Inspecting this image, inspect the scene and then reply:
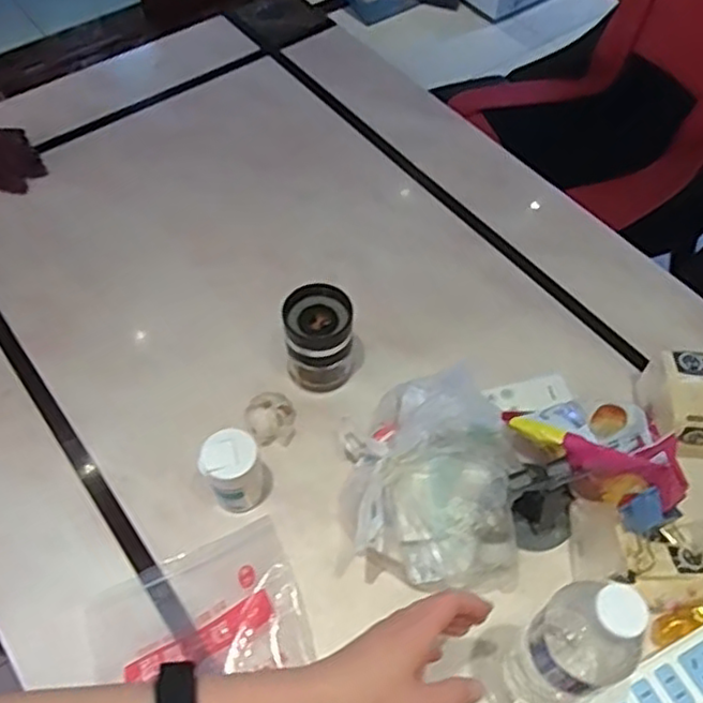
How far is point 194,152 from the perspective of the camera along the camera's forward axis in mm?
1020

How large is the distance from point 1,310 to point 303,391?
367mm

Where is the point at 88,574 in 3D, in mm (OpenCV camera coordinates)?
(-247, 210, 668)

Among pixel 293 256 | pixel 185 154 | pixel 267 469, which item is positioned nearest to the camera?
pixel 267 469

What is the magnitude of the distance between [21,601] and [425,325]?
0.51 m

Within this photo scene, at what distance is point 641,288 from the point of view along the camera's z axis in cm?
89.7

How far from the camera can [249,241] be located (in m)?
0.92

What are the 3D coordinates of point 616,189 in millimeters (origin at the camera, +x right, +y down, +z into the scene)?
(543, -332, 1453)

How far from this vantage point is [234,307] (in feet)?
2.81

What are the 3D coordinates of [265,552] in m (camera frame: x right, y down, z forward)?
(-0.081, 0.188, 0.666)

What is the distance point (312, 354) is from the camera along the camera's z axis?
737 millimetres

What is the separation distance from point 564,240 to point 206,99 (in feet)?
1.94

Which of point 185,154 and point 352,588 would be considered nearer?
point 352,588

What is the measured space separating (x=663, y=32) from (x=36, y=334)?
1402 millimetres

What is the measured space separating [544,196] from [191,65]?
60.7 centimetres

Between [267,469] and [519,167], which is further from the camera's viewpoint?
[519,167]

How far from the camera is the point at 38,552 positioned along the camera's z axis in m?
0.68

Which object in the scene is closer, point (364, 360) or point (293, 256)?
point (364, 360)

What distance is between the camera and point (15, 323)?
815mm

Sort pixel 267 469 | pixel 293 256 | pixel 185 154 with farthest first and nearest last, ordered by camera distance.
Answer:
pixel 185 154, pixel 293 256, pixel 267 469

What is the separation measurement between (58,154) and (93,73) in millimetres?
185

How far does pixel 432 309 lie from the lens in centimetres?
86.0

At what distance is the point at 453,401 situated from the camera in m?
0.69
